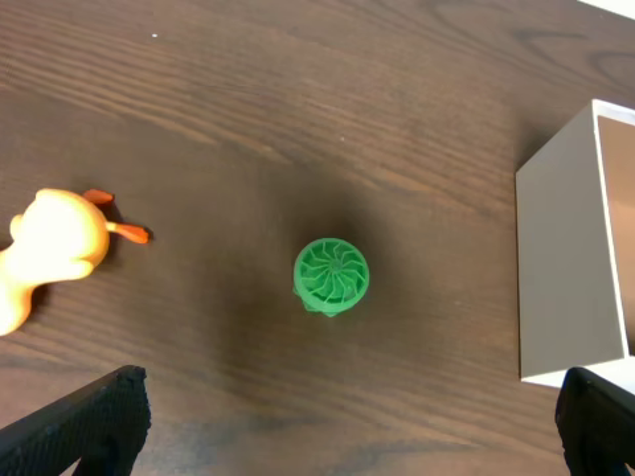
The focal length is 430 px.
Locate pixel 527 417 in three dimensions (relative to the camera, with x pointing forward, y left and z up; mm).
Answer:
(296, -151, -129)

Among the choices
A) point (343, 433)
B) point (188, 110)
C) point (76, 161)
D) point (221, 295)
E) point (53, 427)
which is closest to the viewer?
point (53, 427)

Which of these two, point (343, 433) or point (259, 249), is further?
point (259, 249)

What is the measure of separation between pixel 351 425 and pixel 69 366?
17.8cm

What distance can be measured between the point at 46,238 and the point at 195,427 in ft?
0.47

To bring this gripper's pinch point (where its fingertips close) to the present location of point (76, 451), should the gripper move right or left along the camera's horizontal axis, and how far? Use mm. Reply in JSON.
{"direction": "left", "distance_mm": 46}

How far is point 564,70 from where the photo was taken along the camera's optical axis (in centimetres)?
45.1

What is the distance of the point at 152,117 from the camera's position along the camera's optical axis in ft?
1.14

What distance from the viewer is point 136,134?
341 millimetres

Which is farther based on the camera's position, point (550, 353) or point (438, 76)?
point (438, 76)

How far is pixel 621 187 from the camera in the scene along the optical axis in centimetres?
35.9

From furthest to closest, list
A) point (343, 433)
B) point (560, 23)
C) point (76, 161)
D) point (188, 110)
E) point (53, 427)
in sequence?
point (560, 23), point (188, 110), point (76, 161), point (343, 433), point (53, 427)

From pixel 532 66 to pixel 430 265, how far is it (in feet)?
0.90

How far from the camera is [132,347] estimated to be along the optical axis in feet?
0.92

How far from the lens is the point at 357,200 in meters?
0.35

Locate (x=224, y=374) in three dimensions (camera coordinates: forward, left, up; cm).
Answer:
(28.0, 5.9, -8.8)

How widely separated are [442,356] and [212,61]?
310 millimetres

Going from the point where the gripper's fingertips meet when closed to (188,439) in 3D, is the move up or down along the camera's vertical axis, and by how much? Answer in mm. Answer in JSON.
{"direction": "down", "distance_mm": 88}

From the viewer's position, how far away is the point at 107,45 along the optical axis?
37.0 cm

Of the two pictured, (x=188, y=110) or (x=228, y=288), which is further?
(x=188, y=110)

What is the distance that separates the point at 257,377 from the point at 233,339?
0.098 ft

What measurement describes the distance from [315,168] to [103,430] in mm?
288

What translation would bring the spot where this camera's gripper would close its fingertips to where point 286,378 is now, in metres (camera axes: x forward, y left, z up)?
(0.189, 0.026, -0.059)

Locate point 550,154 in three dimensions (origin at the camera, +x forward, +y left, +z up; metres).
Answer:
(0.326, -0.184, 0.066)

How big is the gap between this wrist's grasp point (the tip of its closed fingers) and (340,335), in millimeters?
209

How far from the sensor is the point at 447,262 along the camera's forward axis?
336 mm

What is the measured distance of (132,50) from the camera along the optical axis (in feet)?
1.22
